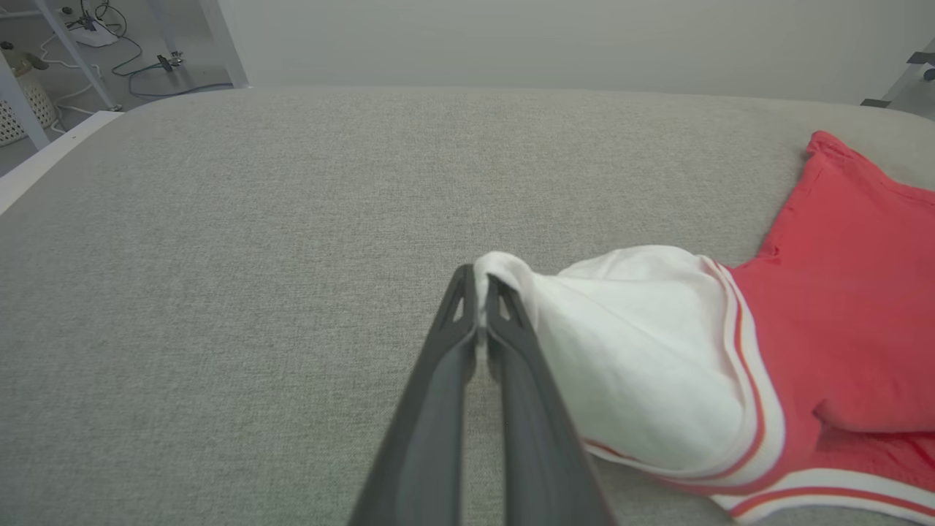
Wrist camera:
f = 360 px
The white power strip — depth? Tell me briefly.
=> About 50.6 inches from the camera.
